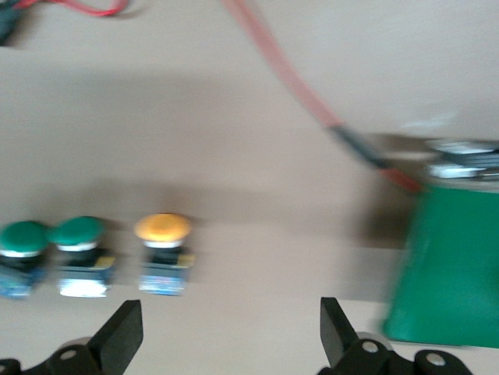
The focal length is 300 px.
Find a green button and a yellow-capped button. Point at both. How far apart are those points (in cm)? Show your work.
Green button: at (80, 230), depth ≈ 27.9 cm
Yellow-capped button: at (161, 226), depth ≈ 27.4 cm
Difference across the image ≈ 7.7 cm
Depth difference = 27.9 - 27.4 = 0.5 cm
Distance = √(difference across the image² + depth difference²) = √(7.7² + 0.5²) = 7.7 cm
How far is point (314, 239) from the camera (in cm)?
30.4
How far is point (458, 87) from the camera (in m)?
0.242
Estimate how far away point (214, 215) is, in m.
0.294
